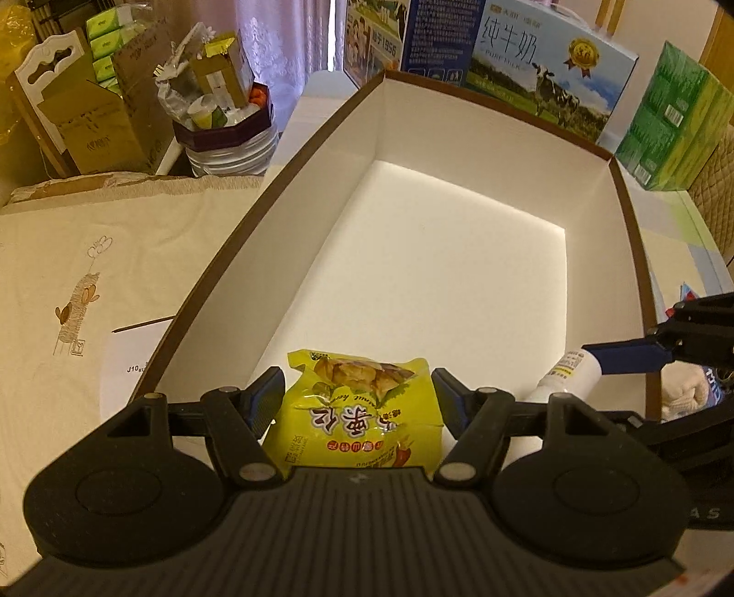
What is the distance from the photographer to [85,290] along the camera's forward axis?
573mm

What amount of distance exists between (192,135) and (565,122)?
87.8cm

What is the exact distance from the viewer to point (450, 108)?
0.948 ft

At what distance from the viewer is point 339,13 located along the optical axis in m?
0.973

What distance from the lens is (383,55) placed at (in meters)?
0.352

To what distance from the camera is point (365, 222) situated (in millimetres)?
325

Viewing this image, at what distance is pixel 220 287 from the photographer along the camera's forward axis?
0.536ft

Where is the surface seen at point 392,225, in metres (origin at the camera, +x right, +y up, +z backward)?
(0.032, 0.063, -0.325)

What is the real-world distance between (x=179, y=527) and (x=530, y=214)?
402mm

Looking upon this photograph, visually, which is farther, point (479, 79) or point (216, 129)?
point (216, 129)

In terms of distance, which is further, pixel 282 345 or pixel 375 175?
pixel 375 175

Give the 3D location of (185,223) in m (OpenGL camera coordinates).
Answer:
(-0.380, 0.148, -0.675)

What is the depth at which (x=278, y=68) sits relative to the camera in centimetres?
121.6

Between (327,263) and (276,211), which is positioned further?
(327,263)

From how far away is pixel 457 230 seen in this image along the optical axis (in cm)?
32.8

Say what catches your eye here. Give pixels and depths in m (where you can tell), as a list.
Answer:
- cream cloth (92, 276): 0.592 m
- big white box (459, 257): 0.310 m
- bottle (567, 374): 0.150 m
- yellow snack packet (363, 409): 0.136 m
- green pack (675, 124)

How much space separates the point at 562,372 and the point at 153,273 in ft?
2.280

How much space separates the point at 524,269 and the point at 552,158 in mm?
117
